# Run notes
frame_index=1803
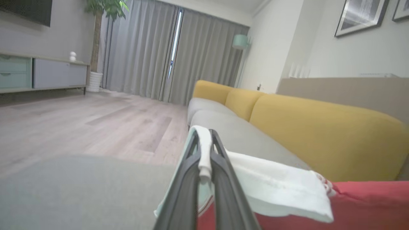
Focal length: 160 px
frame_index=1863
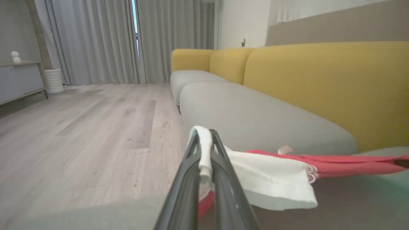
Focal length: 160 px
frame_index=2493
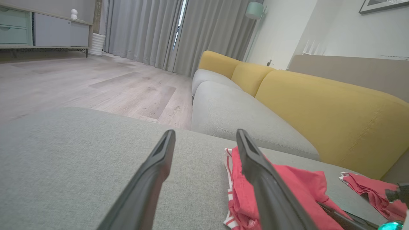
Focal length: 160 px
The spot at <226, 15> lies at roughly 10 ft from the camera.
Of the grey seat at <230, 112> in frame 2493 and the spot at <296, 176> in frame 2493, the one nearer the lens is the spot at <296, 176> in frame 2493.
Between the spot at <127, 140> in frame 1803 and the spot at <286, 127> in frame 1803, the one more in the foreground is the spot at <286, 127> in frame 1803.
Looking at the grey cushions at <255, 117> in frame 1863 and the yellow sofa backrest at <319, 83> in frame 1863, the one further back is the yellow sofa backrest.
